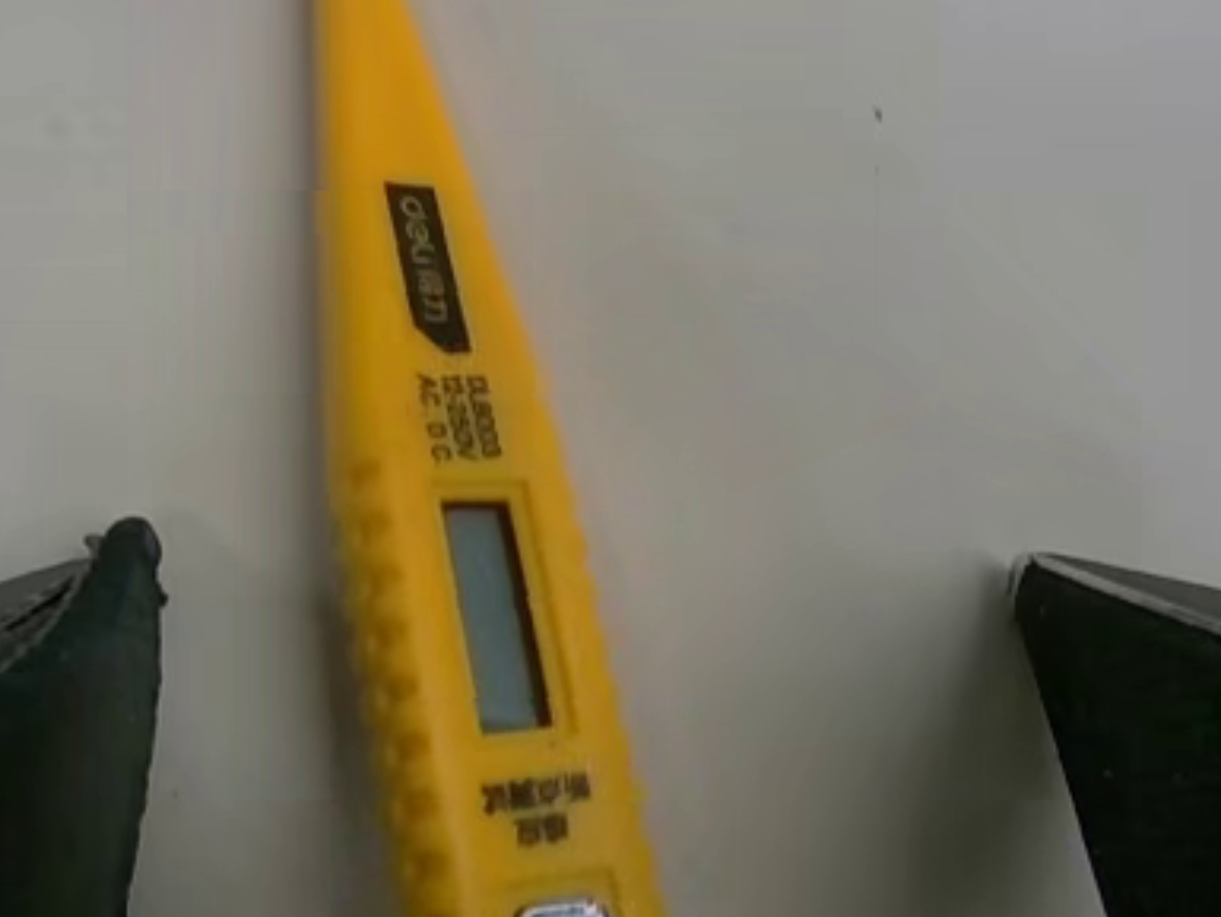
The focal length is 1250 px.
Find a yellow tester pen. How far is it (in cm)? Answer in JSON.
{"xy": [486, 709], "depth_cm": 8.8}
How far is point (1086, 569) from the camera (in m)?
0.09
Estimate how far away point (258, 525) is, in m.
0.10
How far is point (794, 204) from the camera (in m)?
0.11
